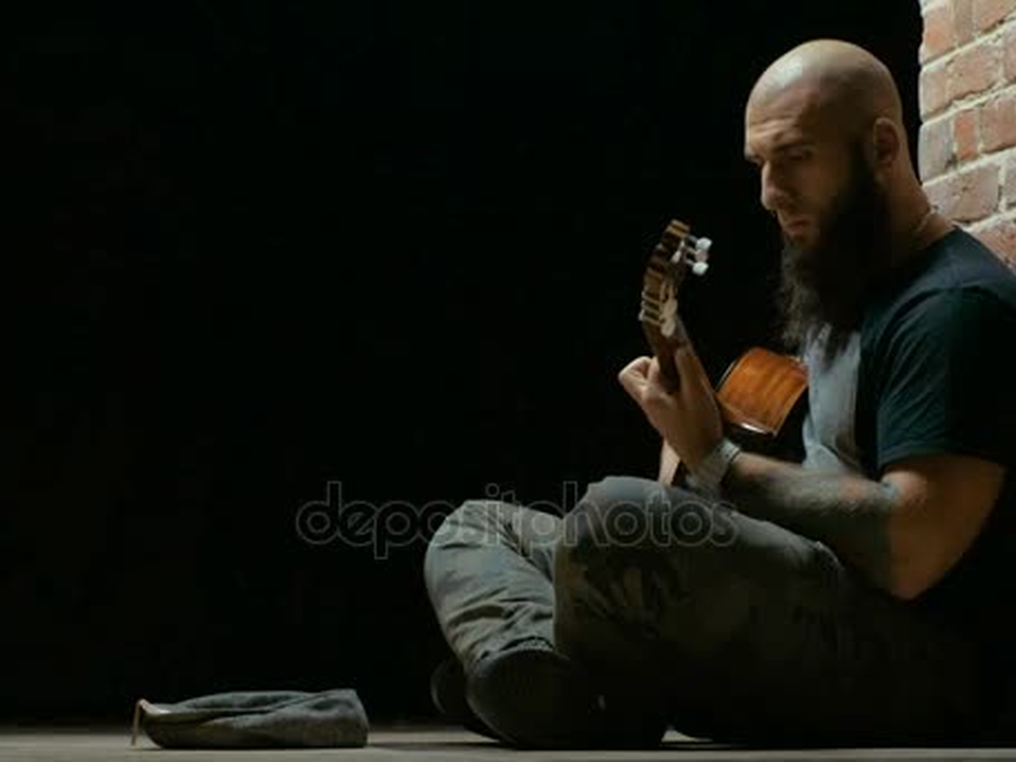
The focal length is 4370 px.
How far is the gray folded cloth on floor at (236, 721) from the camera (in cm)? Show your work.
Opposite edges: (132, 721), (368, 721)
Real size ≈ 28.6 cm
Size in the image = 368 - 132 = 236 px
Distance from the camera = focal length · real size / size in the image = 4370 · 28.6 / 236 = 529.6 cm
